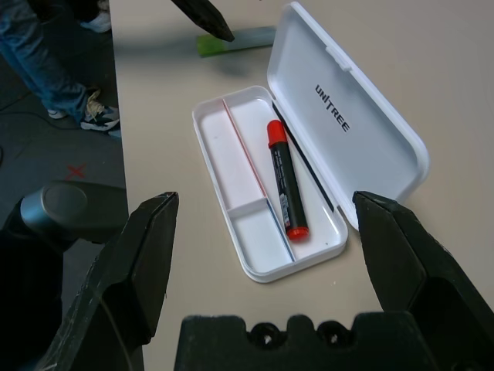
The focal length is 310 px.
**which way would the case at (352, 143) have to go, left or right, to be in the middle of the frame horizontally?**
left

**If the red marker at (292, 209) had to go to where the case at (352, 143) is, what would the move be in the camera's left/right, up/down and forward/back directions? (in inches) Round it. Count right and down and forward as positive.**
[2, -2, -1]

